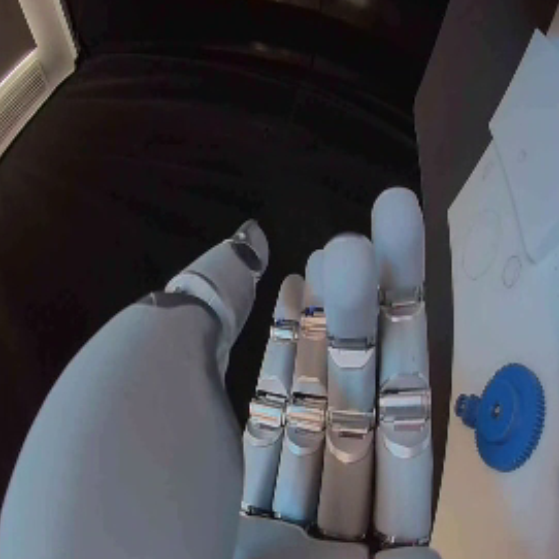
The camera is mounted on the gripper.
Prompt: Distance of the surface at [209, 143] from camera < 2000mm?
Response: yep

Prompt: What distance is the surface at [343, 166] from the camera at?
Response: about 876mm

Prompt: Let me check the distance from the surface at [209, 176] to the surface at [174, 250].
Response: about 225mm

Prompt: Please tell me the depth of the surface at [223, 128] as seen from the camera.
Response: about 891mm

Prompt: I'd like the distance from the camera to the surface at [153, 190].
Response: about 756mm

Prompt: Under 500mm from the camera, the surface at [174, 250]?
Response: nope

Prompt: Straight-line distance, the surface at [343, 166] to the surface at [153, 190]?
Response: about 575mm

